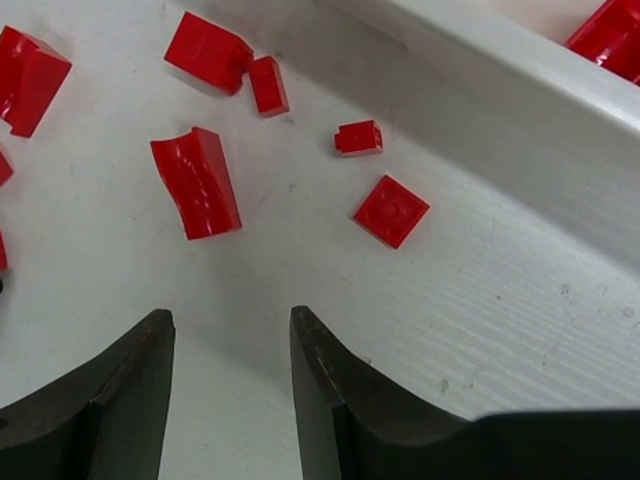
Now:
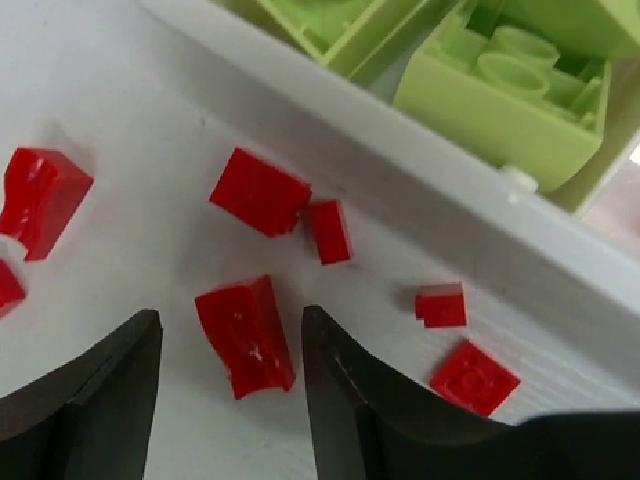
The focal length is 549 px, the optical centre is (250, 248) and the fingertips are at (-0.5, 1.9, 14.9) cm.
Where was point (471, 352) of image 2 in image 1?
[388, 186]
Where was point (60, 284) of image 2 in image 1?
[43, 158]
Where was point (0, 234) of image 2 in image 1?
out of view
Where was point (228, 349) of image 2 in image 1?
[181, 193]
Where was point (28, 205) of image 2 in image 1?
[13, 82]
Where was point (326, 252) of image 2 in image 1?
[262, 101]
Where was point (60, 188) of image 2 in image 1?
[40, 62]
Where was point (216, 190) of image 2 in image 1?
[169, 49]
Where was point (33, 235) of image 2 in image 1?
[19, 113]
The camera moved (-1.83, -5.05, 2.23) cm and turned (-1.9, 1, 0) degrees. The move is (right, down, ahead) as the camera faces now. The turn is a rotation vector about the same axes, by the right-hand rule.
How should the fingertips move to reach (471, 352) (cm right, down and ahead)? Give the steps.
Match in image 1: (388, 186)
Lens distortion: small
Corrected for the turn = (388, 186) rotated by (1.9, -1, 0) degrees = (378, 168)
Parallax in y = 168 - 352 = -184 px
Pixels from centre = 168 - 248 = -80 px
Depth = (focal length * move down - pixels from centre * move ahead) / parallax = (549 * (-5.05) - (-80) * 2.23) / (-184) = (-2772.45 - (-178.4)) / (-184) = -2594.05 / (-184) = 14.1 cm
Right of the camera = (x - centre x) * depth / focal length = (471 - 250) * 14.1 / 549 = 5.7 cm
Down from the camera = (y - centre y) * depth / focal length = (352 - 248) * 14.1 / 549 = 2.7 cm
From the fingertips = (right, down, depth) - fingertips = (5.7, 2.7, 14.1) - (-0.5, 1.9, 14.9) = (6.2, 0.8, -0.8) cm
Between the fingers? no
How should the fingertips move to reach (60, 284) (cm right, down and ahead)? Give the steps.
Match in image 1: (43, 158)
Lens distortion: small
Corrected for the turn = (43, 158) rotated by (1.9, -1, 0) degrees = (31, 139)
Parallax in y = 139 - 284 = -145 px
Pixels from centre = 139 - 248 = -109 px
Depth = (focal length * move down - pixels from centre * move ahead) / parallax = (549 * (-5.05) - (-109) * 2.23) / (-145) = (-2772.45 - (-243.07)) / (-145) = -2529.38 / (-145) = 17.4 cm
Right of the camera = (x - centre x) * depth / focal length = (60 - 250) * 17.4 / 549 = -6.0 cm
Down from the camera = (y - centre y) * depth / focal length = (284 - 248) * 17.4 / 549 = 1.1 cm
From the fingertips = (right, down, depth) - fingertips = (-6.0, 1.1, 17.4) - (-0.5, 1.9, 14.9) = (-5.5, -0.8, 2.5) cm
Between the fingers? no
